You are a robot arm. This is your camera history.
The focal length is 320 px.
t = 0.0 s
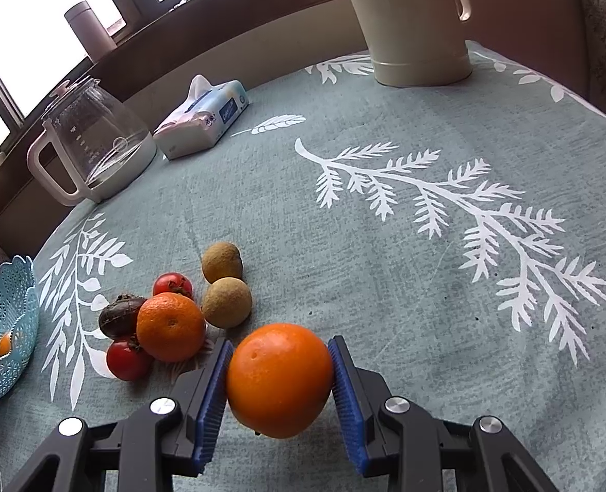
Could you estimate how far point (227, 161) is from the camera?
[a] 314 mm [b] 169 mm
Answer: a
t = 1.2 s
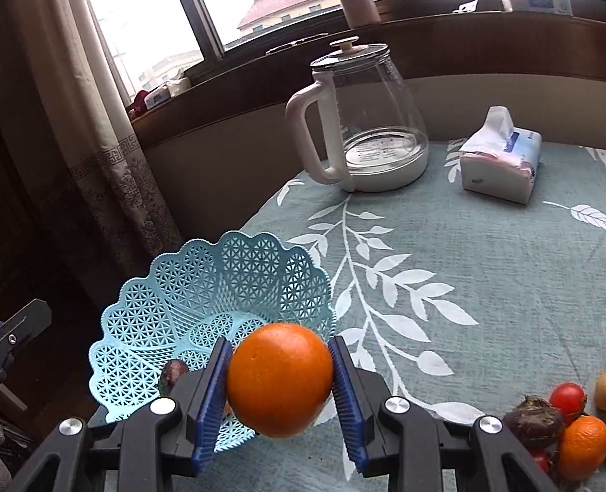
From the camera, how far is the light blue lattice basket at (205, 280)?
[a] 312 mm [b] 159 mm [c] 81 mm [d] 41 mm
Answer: a
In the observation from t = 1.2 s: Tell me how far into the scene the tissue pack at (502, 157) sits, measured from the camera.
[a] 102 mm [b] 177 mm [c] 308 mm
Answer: c
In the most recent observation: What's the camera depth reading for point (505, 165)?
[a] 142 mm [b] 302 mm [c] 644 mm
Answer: b
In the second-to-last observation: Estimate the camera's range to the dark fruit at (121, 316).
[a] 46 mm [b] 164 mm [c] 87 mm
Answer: b
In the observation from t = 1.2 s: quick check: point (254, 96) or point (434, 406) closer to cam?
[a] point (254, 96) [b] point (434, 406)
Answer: b
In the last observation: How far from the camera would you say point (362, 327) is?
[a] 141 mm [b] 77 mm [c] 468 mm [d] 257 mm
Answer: d
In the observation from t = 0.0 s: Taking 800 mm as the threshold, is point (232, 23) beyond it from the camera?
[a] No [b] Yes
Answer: a
